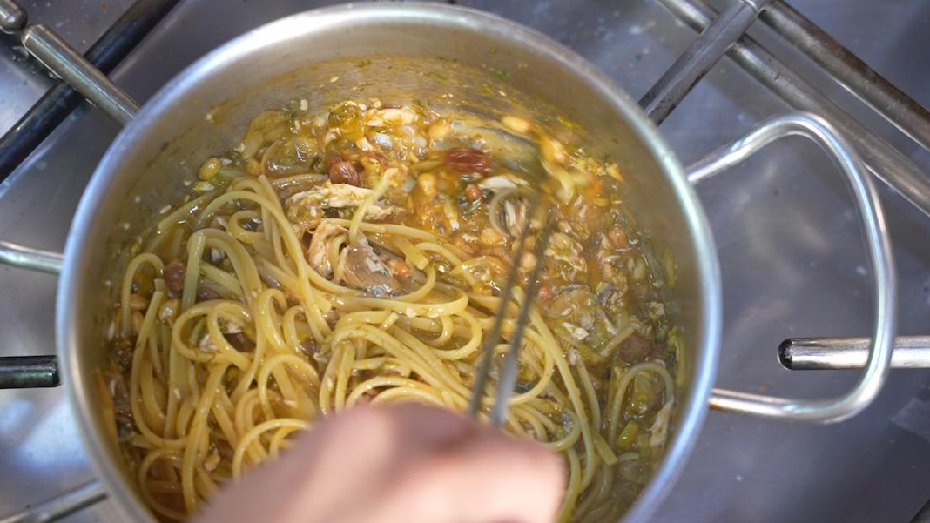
1. So how long's the pot handle at (874, 251)? I need it in millimetres.
98 mm
